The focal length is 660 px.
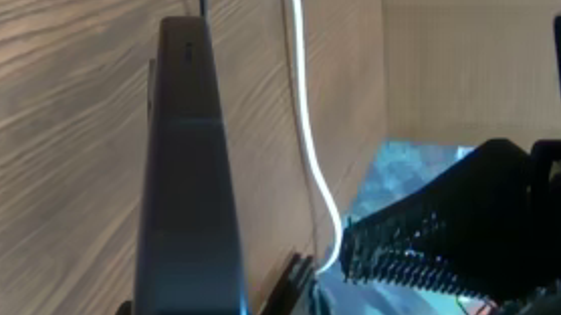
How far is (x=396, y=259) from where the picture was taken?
0.259 m

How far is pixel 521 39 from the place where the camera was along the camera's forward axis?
0.918 metres

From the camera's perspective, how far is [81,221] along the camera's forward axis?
352 mm

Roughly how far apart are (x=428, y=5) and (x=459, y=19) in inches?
1.78

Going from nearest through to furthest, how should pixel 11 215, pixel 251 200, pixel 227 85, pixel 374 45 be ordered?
pixel 11 215 < pixel 227 85 < pixel 251 200 < pixel 374 45

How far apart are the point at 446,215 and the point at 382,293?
0.952 meters

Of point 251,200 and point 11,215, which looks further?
point 251,200

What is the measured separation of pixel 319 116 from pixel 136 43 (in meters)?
0.363

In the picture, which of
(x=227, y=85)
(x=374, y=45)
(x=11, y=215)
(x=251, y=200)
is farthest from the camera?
(x=374, y=45)

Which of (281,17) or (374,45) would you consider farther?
(374,45)

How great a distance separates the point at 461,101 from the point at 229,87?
568mm

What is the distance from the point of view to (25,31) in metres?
0.296

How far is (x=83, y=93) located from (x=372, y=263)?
180 millimetres

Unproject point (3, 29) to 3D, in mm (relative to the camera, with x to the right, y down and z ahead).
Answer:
(-126, -58, 282)

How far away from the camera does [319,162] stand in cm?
74.3

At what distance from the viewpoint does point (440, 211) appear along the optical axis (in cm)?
25.8

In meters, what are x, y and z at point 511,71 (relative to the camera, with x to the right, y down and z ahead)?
(0.315, -0.120, 0.943)

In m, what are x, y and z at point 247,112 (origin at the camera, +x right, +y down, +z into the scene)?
(-0.029, -0.038, 0.547)

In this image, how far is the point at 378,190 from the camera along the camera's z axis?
3.646 ft

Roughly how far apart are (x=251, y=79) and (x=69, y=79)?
0.762 feet

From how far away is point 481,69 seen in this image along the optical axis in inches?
37.64

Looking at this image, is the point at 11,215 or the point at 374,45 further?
the point at 374,45

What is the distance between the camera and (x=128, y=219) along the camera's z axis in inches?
15.57
